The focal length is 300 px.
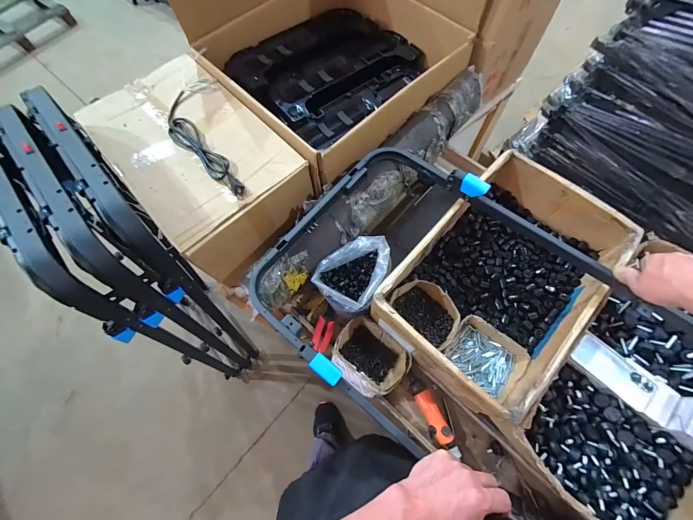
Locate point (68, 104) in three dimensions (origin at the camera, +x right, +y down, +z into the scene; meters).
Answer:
(-1.798, -1.007, 1.919)

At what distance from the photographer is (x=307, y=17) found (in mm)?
926

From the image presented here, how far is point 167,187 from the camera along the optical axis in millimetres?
659

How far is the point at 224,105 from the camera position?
745 millimetres

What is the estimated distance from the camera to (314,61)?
2.922 feet

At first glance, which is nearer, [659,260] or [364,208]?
[659,260]

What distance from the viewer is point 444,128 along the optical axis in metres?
0.78

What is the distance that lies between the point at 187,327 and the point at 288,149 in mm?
528

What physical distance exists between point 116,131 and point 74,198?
322 millimetres

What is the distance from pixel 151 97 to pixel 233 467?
1363 mm

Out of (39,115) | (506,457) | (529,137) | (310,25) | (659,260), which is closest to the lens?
(659,260)

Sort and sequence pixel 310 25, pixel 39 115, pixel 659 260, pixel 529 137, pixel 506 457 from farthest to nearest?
1. pixel 529 137
2. pixel 310 25
3. pixel 506 457
4. pixel 39 115
5. pixel 659 260

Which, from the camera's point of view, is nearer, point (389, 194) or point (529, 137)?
point (389, 194)

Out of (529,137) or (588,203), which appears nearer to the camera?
(588,203)

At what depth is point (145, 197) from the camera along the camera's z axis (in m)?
0.64

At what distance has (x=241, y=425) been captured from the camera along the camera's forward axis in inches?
51.29

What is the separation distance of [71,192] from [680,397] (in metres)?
1.19

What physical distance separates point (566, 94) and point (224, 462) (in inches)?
81.13

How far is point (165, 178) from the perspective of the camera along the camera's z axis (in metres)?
0.67

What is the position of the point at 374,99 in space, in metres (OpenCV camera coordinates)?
(0.083, -0.475, 0.882)

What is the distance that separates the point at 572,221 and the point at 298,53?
35.54 inches

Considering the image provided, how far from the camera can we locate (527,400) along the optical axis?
0.53 metres

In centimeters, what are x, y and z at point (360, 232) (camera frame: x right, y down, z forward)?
(3.3, -6.6, 70.8)
